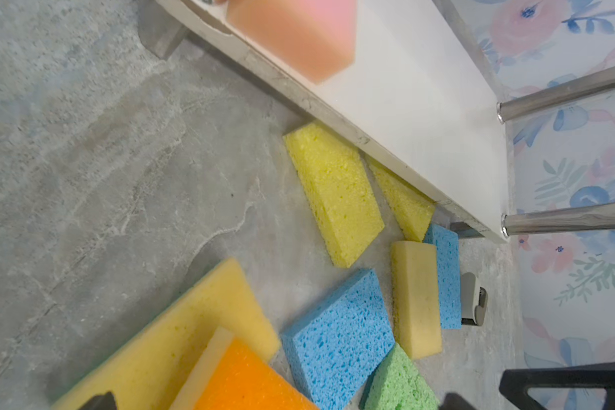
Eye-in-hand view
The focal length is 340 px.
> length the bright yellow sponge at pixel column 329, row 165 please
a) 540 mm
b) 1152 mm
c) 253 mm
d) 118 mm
d
